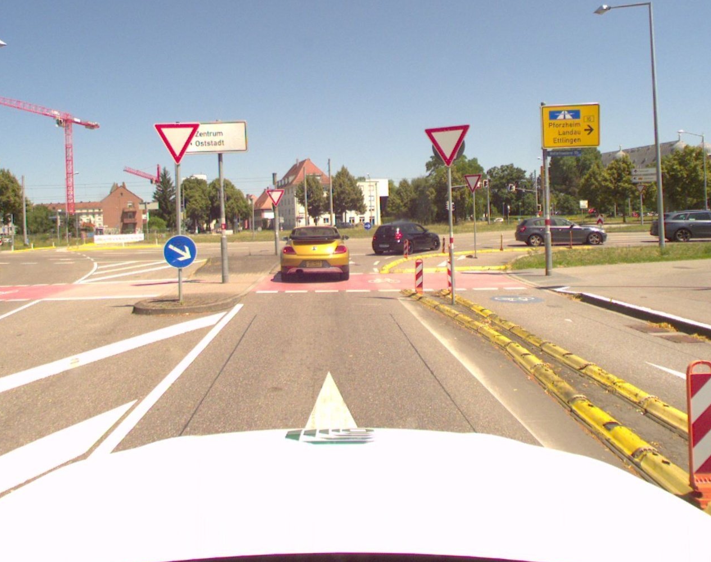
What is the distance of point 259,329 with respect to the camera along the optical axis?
312 inches

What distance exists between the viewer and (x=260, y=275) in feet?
53.2

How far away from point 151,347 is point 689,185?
237 feet

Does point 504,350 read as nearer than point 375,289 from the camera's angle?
Yes

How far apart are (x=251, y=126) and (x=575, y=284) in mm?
8582

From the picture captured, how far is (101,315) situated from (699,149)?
236 feet

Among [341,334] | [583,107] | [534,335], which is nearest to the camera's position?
[534,335]

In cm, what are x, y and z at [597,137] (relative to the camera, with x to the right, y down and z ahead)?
(619, -368, 1418)

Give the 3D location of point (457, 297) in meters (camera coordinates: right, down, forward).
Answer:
(1.91, 0.28, 10.70)

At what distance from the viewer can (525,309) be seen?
9.58 m

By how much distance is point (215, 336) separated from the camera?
7.37 metres

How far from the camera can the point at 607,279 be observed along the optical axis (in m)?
13.4

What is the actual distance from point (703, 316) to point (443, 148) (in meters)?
4.74

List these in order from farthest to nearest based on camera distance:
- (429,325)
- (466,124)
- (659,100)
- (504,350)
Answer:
(659,100) > (466,124) > (429,325) > (504,350)

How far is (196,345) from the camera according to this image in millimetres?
6745

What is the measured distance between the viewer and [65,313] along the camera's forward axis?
33.6ft

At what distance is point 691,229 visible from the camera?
85.9 ft

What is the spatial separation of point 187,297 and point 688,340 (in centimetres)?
808

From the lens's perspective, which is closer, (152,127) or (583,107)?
(152,127)

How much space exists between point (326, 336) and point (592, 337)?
345 centimetres

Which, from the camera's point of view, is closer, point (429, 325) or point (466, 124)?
point (429, 325)

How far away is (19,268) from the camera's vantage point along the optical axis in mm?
26482

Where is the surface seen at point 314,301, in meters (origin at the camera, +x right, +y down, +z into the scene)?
(-0.83, 0.36, 10.64)
